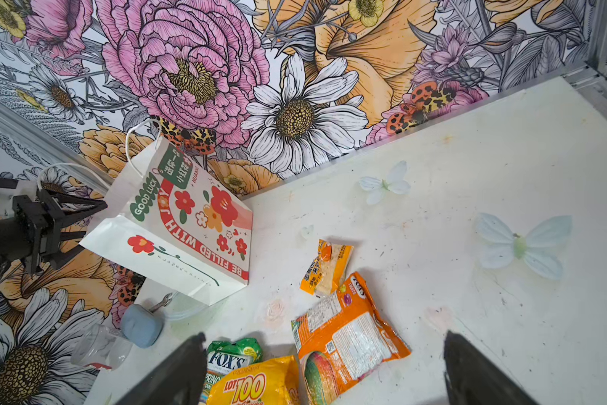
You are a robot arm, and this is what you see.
1. Which should a helper touch first if told to work through the objects from left to right in this photo, the red-and-yellow packet at (345, 339) or the large green snack packet at (228, 356)?
The large green snack packet.
2. Which of the red-and-yellow packet at (345, 339) or the large green snack packet at (228, 356) would a right-to-left scan of the image pass over second?
The large green snack packet.
